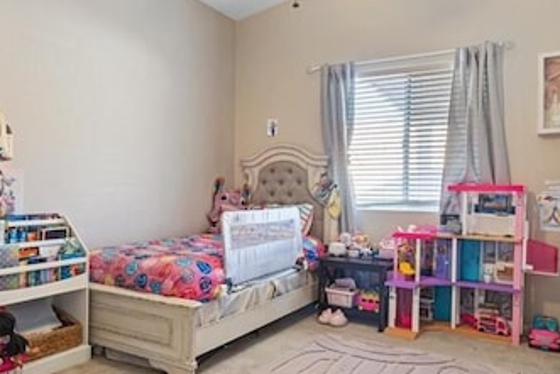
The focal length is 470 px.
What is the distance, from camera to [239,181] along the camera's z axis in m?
5.29

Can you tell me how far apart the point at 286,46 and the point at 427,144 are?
1.76 m

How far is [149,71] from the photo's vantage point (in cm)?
419

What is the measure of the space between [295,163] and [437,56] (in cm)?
161

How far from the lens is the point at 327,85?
4663 mm

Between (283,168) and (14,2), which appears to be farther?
(283,168)

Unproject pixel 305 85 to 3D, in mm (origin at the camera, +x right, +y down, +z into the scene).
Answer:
(233, -1020, 4867)

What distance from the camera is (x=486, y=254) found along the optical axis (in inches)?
152

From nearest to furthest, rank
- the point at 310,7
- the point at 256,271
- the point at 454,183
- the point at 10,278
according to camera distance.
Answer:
the point at 10,278
the point at 256,271
the point at 454,183
the point at 310,7

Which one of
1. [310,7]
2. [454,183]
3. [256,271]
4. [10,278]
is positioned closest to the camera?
[10,278]

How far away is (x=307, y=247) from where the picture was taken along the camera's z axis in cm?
417

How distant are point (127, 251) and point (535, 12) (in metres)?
3.62

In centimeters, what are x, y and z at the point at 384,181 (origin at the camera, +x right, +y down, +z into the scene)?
(96, -4, 452)

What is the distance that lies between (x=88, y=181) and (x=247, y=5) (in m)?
2.61

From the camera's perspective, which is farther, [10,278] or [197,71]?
[197,71]

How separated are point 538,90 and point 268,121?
2452 mm

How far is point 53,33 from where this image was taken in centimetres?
331

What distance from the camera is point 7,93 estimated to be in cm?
300

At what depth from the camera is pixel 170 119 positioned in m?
4.43

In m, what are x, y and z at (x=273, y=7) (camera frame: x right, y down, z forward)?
(-0.10, -1.89, 5.09)

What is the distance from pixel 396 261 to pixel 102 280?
2.30 m

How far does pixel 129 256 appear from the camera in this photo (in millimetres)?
3102

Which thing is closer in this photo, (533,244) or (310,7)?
(533,244)
